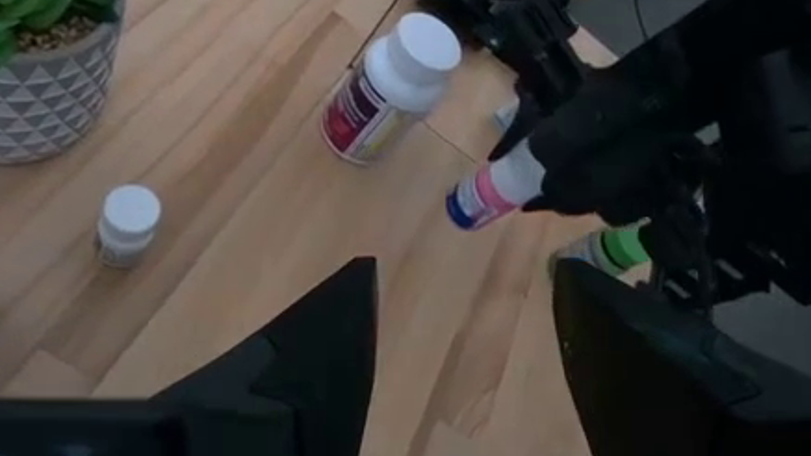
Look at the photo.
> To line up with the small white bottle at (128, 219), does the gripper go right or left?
left
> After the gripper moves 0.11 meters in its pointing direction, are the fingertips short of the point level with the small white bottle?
Yes
